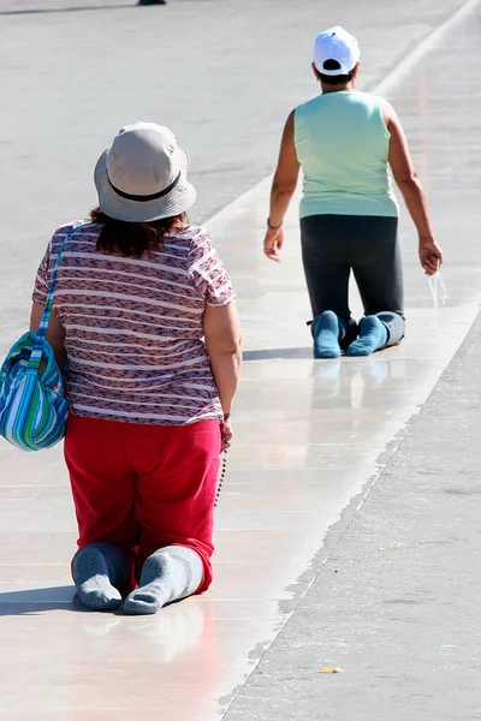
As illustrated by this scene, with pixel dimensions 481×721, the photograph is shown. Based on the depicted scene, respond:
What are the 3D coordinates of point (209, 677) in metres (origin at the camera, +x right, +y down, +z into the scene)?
(-0.08, 0.82, 9.66)

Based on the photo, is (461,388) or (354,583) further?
(461,388)

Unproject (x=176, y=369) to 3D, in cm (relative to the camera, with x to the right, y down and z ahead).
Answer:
(-19, 3, 1105)

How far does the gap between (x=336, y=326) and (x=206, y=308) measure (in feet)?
24.9

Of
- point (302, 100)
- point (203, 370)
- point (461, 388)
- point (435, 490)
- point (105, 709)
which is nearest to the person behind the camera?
point (105, 709)

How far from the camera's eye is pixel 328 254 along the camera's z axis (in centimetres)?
1862

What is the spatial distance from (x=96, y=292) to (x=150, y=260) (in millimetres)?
216

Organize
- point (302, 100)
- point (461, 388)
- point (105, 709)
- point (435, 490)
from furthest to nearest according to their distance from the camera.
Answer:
point (302, 100)
point (461, 388)
point (435, 490)
point (105, 709)

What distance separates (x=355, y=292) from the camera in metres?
22.0

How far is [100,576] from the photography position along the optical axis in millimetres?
10945

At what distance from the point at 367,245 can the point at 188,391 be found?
7.51m

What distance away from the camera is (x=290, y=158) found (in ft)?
60.9

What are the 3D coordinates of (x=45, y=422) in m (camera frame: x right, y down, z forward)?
(-0.57, 0.18, 10.79)

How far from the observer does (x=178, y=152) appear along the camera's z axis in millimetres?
11016

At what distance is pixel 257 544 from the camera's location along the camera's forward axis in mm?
12234

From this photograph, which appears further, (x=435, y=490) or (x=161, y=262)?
(x=435, y=490)

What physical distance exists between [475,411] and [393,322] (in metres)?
2.68

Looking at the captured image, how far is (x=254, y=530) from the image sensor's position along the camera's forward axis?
12586 mm

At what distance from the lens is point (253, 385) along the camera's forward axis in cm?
1748

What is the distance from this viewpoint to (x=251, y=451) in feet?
49.0

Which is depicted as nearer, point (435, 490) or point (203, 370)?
point (203, 370)

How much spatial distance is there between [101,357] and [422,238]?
284 inches

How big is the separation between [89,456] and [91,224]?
2.27ft
